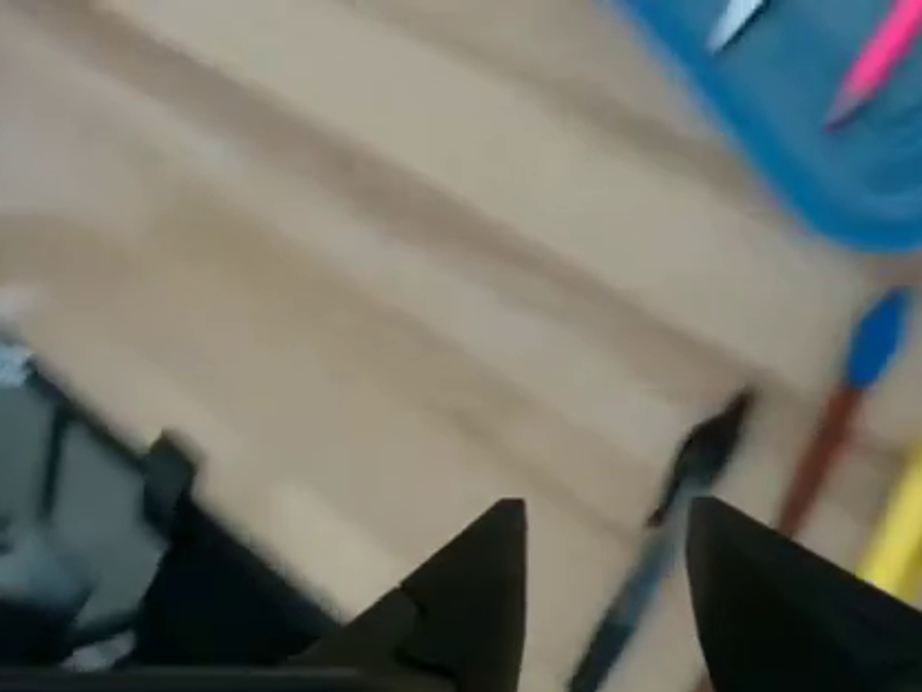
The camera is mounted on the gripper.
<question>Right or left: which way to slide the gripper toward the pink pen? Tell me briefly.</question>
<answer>The pink pen? right.</answer>
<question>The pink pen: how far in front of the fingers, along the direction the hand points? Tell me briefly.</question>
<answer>0.085 m.</answer>
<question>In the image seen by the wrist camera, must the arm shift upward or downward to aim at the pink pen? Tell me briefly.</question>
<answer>Needs to go up.</answer>
